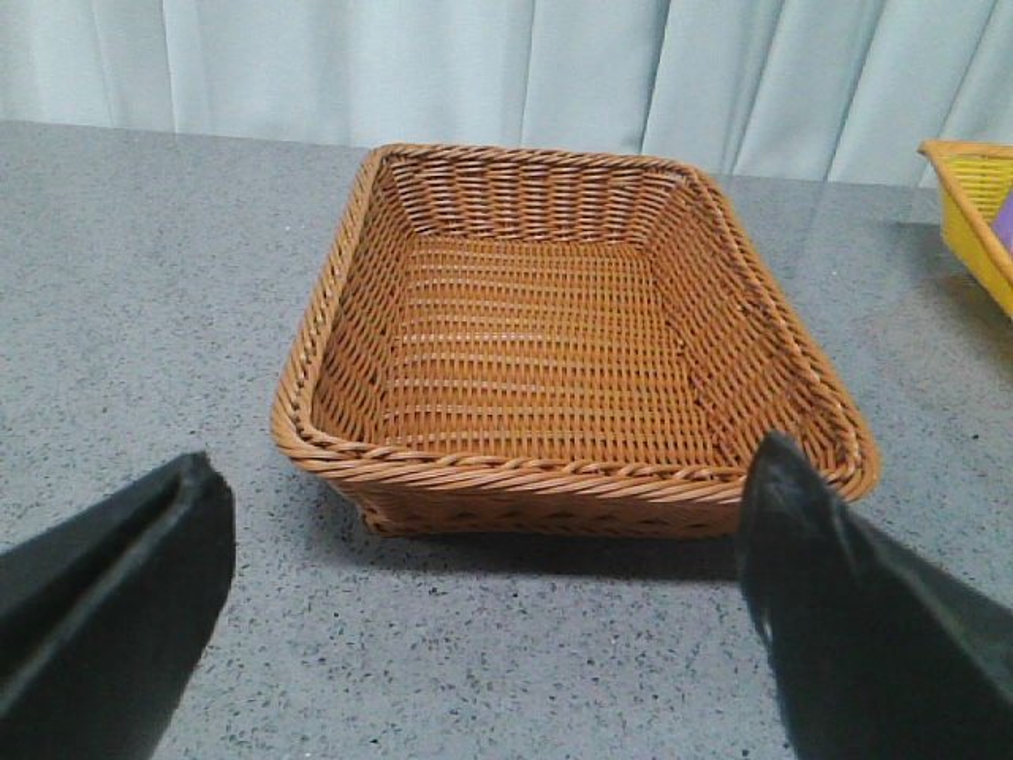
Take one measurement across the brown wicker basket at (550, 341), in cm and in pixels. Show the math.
True size ~ 24.0 cm
Opposite edges: (296, 337), (813, 343)
Apparent size = sqrt((813 - 296)**2 + (343 - 337)**2) = 517 px
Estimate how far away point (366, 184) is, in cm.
48.7
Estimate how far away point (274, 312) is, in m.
0.474
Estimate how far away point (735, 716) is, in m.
0.281
